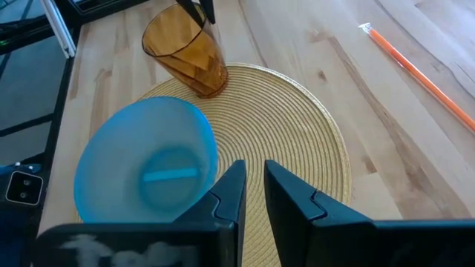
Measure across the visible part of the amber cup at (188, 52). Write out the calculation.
Physical span ≈ 7.4 cm
Opposite edges: (162, 65), (215, 40)
Apparent span = √((215 - 162)² + (65 - 40)²) = 59 px
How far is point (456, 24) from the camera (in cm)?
33.9
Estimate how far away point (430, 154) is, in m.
0.266
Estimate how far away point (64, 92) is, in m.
0.466
